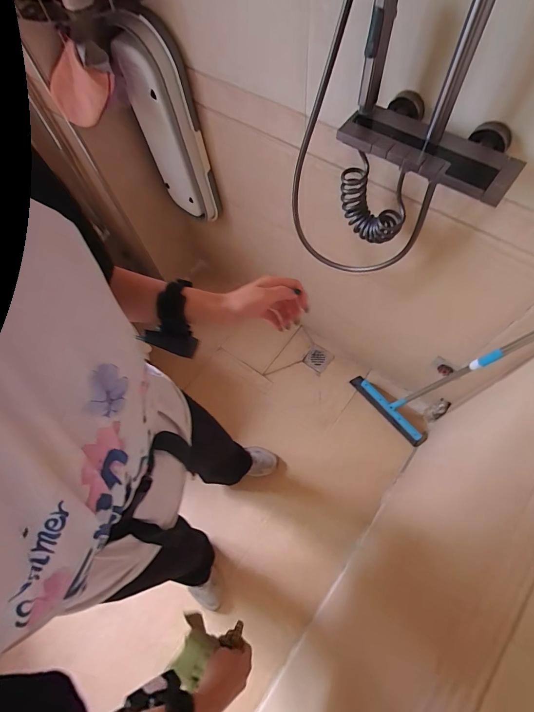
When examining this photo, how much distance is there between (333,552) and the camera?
1211 mm

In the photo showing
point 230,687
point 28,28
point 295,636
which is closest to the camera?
point 230,687

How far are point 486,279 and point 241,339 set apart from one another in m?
0.959

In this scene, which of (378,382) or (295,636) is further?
(378,382)

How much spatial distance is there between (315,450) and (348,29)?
1189 mm

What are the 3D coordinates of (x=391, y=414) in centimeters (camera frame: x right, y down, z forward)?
(46.1, 21.5, 131.2)

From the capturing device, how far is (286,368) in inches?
58.78

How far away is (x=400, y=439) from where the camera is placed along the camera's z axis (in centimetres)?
132.4

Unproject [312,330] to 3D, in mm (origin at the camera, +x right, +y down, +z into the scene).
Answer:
(191, -108, 1500)

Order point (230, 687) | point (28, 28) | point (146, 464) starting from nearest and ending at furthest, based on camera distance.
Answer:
point (146, 464) → point (230, 687) → point (28, 28)

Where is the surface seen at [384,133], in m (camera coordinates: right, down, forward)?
(0.186, -0.352, 0.560)

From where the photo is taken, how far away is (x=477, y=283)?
791mm

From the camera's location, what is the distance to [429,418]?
1345 millimetres

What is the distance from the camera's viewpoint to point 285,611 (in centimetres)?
113.4

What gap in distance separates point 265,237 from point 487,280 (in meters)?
0.661

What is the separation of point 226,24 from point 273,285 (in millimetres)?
589

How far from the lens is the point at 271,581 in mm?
1177

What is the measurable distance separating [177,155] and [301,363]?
87.2 centimetres

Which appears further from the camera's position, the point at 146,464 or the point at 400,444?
the point at 400,444

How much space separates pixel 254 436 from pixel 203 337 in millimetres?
464

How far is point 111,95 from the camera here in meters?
0.792

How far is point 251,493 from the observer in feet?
4.286
